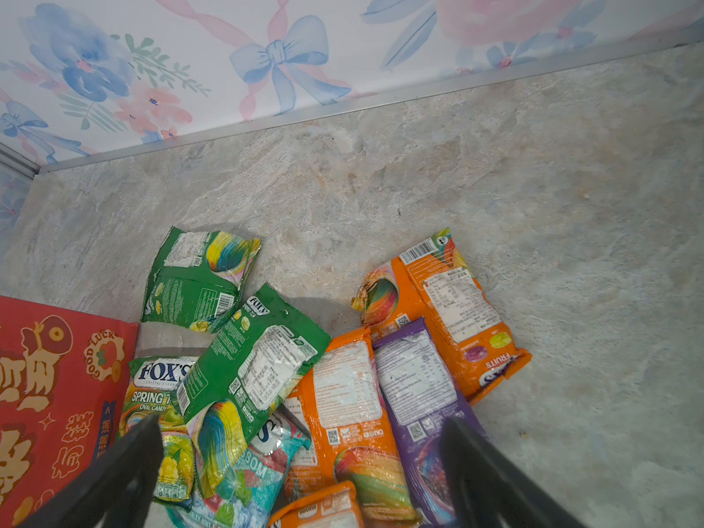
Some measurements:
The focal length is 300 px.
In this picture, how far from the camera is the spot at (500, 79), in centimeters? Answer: 40.7 centimeters
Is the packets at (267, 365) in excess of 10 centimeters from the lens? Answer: Yep
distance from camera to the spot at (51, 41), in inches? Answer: 14.1 inches
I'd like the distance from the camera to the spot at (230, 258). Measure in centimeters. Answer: 36.2 centimeters
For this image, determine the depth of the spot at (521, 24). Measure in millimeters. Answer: 388 millimeters
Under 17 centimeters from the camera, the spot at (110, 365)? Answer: Nope
